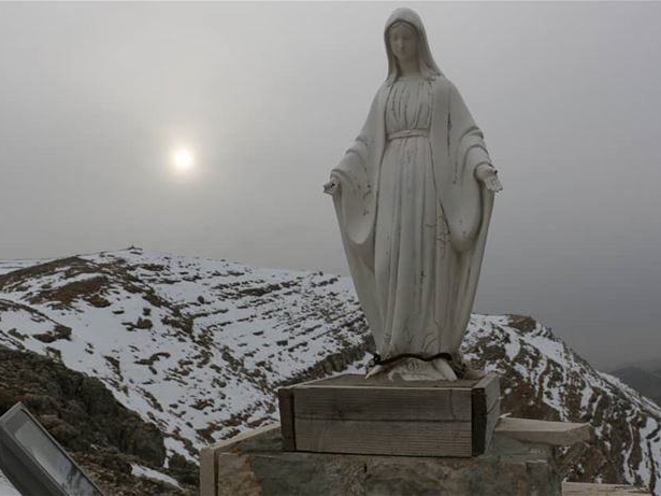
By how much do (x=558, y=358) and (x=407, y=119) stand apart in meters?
29.3

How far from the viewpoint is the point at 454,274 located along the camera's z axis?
442cm

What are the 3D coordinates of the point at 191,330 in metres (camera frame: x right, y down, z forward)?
(-5.49, 3.28, 22.31)

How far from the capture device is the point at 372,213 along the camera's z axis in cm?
459

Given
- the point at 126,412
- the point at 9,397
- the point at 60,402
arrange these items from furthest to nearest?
the point at 126,412 > the point at 60,402 > the point at 9,397

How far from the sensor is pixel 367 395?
3498 millimetres

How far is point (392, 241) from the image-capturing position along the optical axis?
14.4ft

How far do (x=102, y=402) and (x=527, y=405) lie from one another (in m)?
16.5

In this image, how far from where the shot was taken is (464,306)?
172 inches

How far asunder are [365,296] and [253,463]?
164 cm

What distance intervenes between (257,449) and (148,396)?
42.0ft

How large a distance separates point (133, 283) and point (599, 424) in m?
21.2

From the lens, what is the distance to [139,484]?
24.4ft

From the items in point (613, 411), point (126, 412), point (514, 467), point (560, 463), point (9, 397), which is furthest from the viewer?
point (613, 411)

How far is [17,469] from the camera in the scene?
2209mm

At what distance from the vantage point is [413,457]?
11.0 ft

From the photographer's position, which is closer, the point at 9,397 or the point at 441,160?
the point at 441,160

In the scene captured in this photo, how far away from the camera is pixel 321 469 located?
354cm

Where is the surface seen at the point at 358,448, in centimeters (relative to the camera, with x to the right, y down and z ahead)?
(18, 125, 349)

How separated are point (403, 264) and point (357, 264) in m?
0.54

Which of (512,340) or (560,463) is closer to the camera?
(560,463)

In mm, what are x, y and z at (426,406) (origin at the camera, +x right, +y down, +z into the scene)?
(580, 956, 3379)
